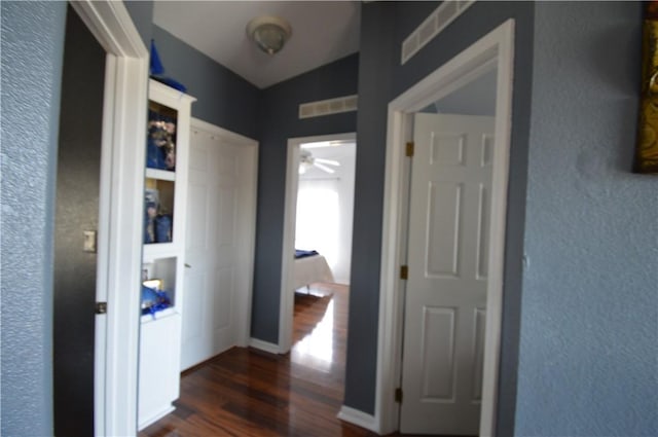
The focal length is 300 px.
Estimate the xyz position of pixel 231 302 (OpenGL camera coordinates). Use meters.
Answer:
(-0.97, -0.85, -2.99)

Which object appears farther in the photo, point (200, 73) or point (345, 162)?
point (345, 162)

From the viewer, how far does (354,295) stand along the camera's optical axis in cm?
204

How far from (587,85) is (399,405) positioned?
1890 millimetres

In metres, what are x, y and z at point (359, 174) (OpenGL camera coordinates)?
(0.21, 0.30, -2.02)

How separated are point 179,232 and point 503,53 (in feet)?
6.60

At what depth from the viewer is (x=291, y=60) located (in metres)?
2.65

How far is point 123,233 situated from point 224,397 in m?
1.49

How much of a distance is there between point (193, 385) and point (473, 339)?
82.1 inches

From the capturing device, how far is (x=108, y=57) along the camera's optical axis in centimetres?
138

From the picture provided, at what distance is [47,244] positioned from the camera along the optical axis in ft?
1.55

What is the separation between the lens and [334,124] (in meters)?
2.69

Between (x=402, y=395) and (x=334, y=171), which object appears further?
(x=334, y=171)

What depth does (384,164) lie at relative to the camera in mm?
1900

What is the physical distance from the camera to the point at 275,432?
1.87 m

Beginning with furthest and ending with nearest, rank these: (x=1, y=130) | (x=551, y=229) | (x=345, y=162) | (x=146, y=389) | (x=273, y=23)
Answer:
(x=345, y=162) → (x=273, y=23) → (x=146, y=389) → (x=551, y=229) → (x=1, y=130)

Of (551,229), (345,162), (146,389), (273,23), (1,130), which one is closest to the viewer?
(1,130)

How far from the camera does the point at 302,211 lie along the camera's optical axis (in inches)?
267

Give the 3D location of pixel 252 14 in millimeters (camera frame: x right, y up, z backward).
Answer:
(-548, 1456, -2135)

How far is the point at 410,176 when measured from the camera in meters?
1.85

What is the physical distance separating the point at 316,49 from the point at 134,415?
9.07 feet

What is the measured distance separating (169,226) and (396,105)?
5.36 ft
